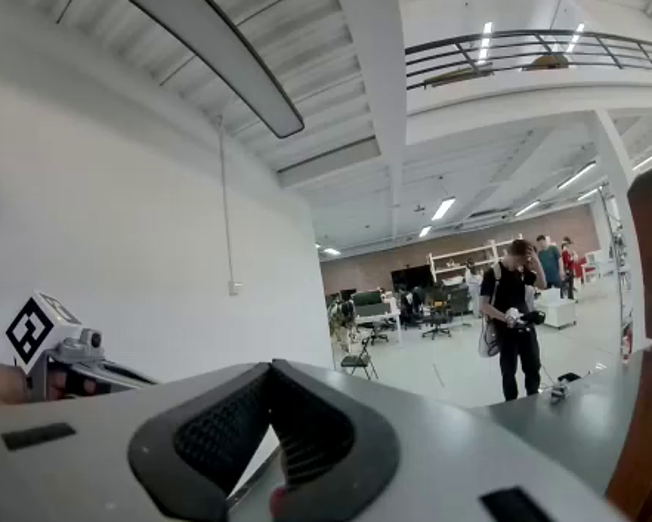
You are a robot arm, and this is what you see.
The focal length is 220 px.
Operator: How far is the surface at (x=330, y=354) from where the picture was taken?
Robot: 10.0 feet
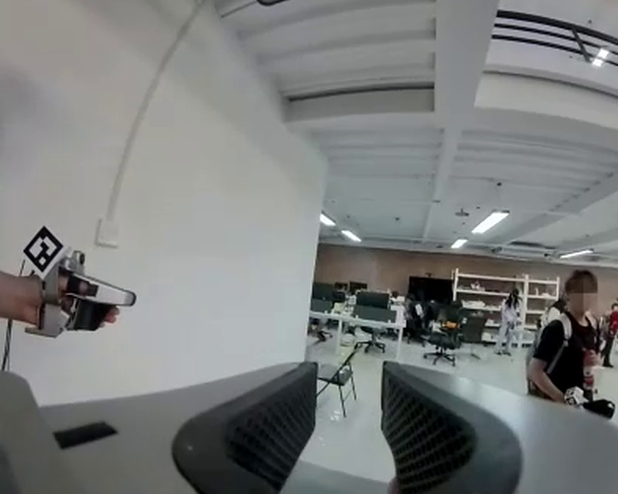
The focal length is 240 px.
Operator: How far is the surface at (x=411, y=240) from where the picture was taken?
Robot: 16.2 feet
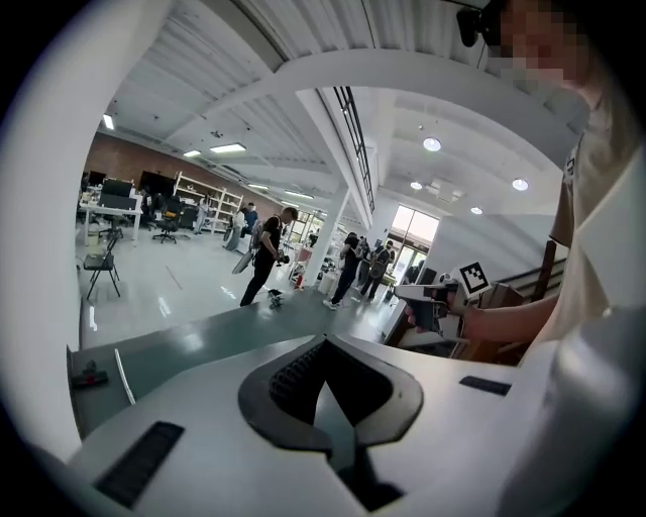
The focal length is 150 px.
Operator: How far is the surface at (x=219, y=306) from where the picture was taken?
Robot: 6.5 feet
